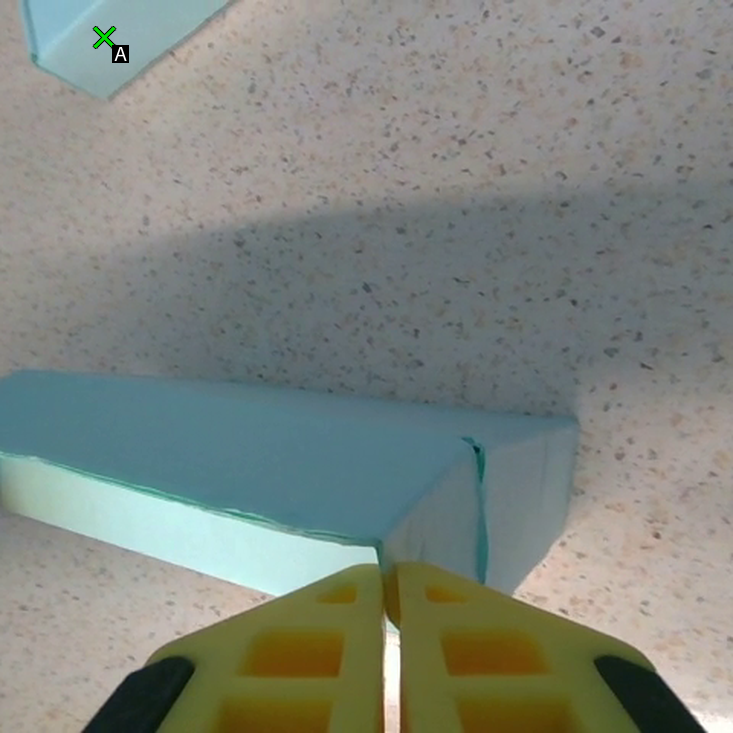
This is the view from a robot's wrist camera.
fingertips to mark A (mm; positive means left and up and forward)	(135, 91, 258)
